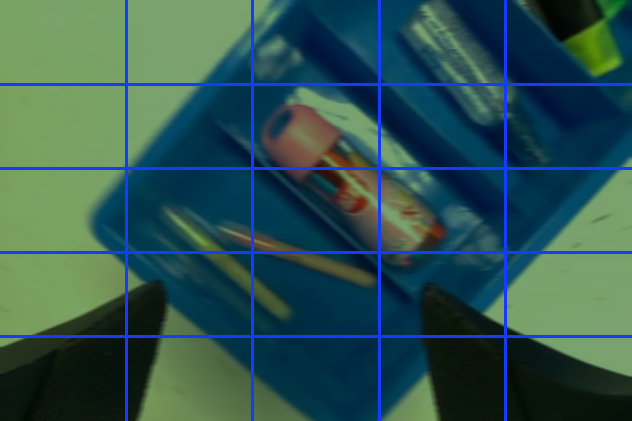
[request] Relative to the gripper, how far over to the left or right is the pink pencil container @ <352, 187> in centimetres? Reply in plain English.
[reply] About 3.1cm to the right, I think.
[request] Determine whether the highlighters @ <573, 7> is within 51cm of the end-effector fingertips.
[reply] Yes.
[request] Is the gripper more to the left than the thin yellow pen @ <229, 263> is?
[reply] No.
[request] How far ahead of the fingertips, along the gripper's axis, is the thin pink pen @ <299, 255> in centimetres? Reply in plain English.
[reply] 11.6cm.
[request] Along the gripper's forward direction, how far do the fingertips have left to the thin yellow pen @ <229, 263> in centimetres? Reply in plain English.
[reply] 11.1cm in the pointing direction.
